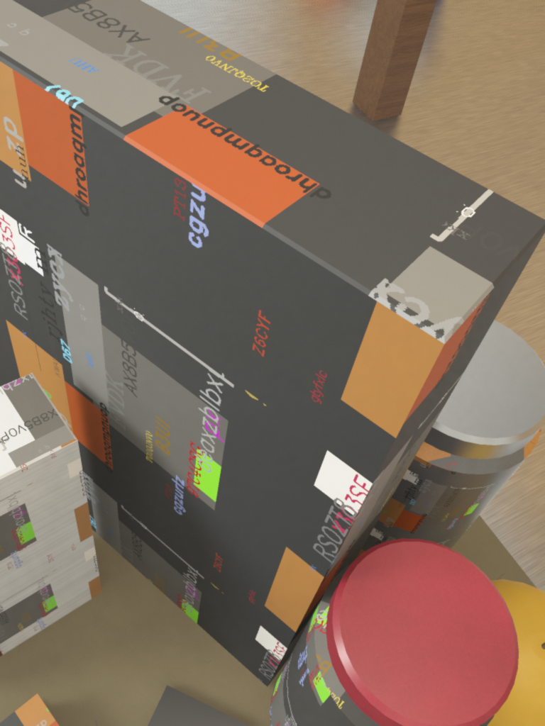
So how far away from us is the jar @ [402, 644] in this picture?
0.225m
From where this photo was taken, how far away is pixel [524, 709]?
0.290m
Determine whether pixel [120, 542] is positioned at a distance of less than 0.5m from the camera. (yes/no)
yes
Estimate how far from the lens pixel [479, 621] is.
0.234m
Identify whichever of pixel [535, 593] and pixel [245, 188] lies farther from the camera.
pixel [535, 593]
